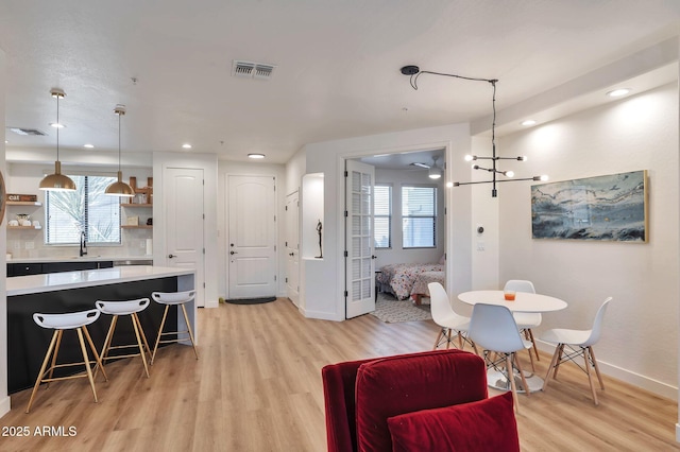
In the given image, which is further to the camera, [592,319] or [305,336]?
[305,336]

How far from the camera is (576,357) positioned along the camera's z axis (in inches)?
139

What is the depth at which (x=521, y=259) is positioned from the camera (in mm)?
4379

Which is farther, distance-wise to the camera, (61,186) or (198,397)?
(61,186)

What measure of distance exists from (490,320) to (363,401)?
1.91 m

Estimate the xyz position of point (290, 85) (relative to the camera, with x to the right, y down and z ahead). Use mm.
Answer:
(-447, -1273, 3375)

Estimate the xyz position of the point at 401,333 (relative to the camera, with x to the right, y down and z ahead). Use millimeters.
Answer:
(796, 1405, 4863)

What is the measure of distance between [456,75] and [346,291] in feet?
11.2

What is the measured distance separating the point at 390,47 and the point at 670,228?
262 centimetres

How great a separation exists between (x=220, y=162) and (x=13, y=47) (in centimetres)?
436

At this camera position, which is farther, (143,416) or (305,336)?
(305,336)

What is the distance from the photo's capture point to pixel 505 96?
12.1 feet

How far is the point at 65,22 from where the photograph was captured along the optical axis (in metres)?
2.32

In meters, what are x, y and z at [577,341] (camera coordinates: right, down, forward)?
(1.92, 0.93, 3.01)

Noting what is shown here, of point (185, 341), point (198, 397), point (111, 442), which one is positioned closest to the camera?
point (111, 442)

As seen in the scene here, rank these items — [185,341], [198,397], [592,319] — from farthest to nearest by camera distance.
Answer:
[185,341] > [592,319] > [198,397]

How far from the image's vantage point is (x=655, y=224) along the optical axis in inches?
120

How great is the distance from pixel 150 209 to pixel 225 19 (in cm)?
508

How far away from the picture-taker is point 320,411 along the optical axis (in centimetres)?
279

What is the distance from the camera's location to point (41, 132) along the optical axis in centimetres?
495

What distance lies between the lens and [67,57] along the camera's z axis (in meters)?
2.79

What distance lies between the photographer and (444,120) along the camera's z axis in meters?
4.53

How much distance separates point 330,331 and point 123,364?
2377mm
